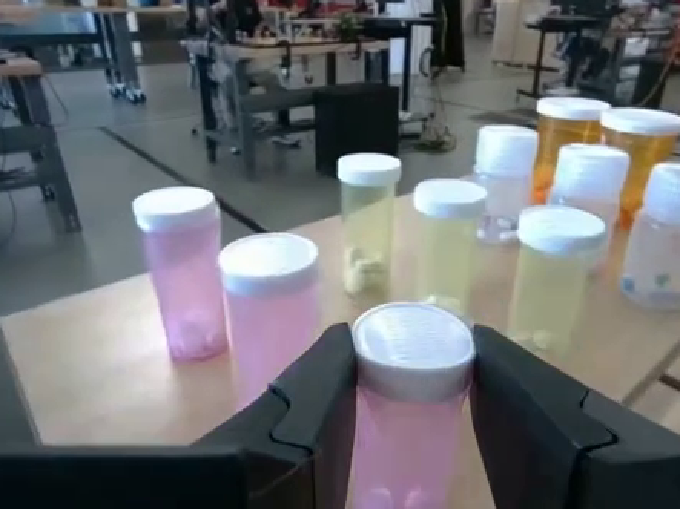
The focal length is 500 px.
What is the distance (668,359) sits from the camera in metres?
0.19

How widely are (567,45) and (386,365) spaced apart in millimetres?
5588

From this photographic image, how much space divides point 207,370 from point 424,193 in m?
0.10

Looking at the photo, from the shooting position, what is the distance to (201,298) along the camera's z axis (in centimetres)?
18.2

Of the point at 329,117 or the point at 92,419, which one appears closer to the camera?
the point at 92,419

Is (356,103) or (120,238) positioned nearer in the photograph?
(120,238)

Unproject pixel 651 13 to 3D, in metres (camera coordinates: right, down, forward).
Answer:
(2.907, -2.259, 4.449)

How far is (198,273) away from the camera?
0.580ft

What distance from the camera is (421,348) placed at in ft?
0.32

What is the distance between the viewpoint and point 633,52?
464.8cm

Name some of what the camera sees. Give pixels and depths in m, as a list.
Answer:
- pink bottle [409, 408]: 0.098 m

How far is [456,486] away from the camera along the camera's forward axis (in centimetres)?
13.6

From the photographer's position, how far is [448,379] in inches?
3.73

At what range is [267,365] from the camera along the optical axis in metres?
0.14

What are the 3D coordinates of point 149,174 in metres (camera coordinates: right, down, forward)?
(-1.244, -0.527, 3.363)

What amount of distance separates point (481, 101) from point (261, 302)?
5.08 meters

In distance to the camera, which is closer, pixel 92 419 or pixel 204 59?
pixel 92 419

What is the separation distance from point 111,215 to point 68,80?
10.943ft
